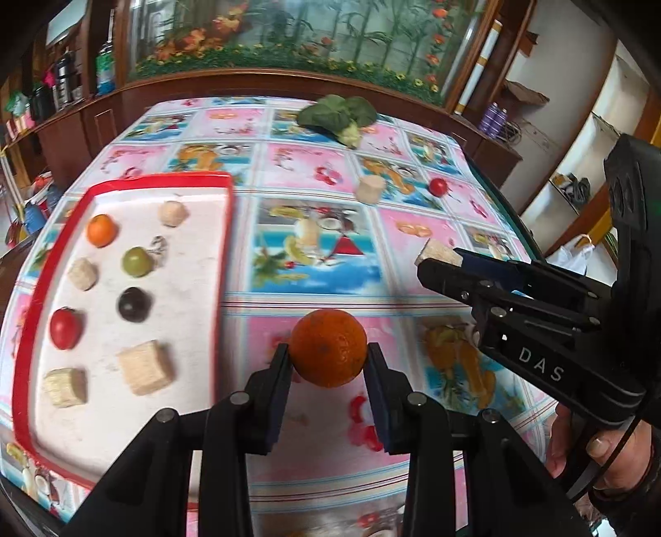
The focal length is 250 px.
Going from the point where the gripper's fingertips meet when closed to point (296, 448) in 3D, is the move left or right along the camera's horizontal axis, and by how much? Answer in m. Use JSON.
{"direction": "left", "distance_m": 0.020}

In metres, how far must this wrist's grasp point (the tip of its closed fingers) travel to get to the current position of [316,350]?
0.033

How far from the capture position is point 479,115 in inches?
41.93

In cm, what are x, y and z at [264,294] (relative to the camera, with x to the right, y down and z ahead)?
(-5.1, 0.8, 20.2)

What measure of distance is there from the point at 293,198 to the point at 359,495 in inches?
11.43

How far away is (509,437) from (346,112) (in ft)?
1.472

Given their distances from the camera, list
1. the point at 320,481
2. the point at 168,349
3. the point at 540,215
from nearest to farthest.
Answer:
1. the point at 320,481
2. the point at 168,349
3. the point at 540,215

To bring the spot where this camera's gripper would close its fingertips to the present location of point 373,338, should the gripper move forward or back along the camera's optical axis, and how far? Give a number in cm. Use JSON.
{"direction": "forward", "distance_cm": 7.1}

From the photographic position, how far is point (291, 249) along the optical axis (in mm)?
234

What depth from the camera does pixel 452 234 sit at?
0.313 metres

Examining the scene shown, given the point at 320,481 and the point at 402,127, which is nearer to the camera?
the point at 320,481

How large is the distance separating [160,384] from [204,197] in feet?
0.662

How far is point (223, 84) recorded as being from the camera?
828 millimetres

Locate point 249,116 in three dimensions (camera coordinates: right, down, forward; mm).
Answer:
(-148, -320, 391)

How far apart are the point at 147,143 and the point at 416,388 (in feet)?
1.661

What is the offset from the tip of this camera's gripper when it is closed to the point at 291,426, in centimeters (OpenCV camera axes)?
(-2.3, 6.0, 1.9)

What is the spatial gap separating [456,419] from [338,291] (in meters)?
0.161

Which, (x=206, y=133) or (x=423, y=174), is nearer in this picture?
(x=206, y=133)

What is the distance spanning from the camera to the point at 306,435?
0.148 metres

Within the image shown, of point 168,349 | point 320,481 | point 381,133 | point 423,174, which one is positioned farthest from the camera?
point 381,133

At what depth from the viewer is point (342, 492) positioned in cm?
12.7

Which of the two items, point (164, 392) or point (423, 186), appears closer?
point (164, 392)

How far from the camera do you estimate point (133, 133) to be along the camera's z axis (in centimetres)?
30.2

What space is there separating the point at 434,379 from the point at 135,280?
0.272 metres

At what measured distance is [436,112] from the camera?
104.8 cm

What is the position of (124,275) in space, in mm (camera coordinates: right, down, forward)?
(-181, -8, 174)

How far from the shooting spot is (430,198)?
0.354m
